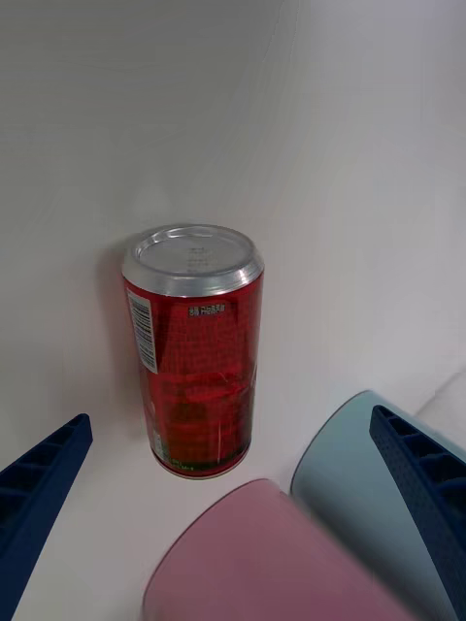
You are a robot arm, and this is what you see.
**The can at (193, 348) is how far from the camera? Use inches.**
about 5.2 in

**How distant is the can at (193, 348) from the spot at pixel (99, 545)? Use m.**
about 0.171 m

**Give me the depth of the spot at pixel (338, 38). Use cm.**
about 17.1 cm

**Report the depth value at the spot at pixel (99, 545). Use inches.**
about 8.9 in

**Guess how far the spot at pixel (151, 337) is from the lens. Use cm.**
about 13.1 cm

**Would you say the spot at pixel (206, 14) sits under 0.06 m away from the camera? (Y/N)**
N

